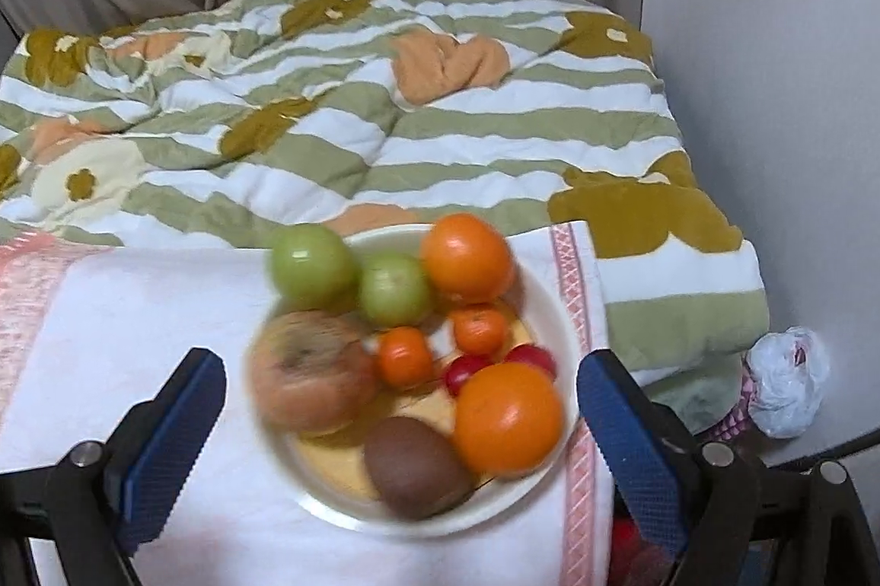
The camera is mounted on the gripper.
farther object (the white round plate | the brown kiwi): white round plate
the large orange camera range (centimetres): 26
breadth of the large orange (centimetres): 5
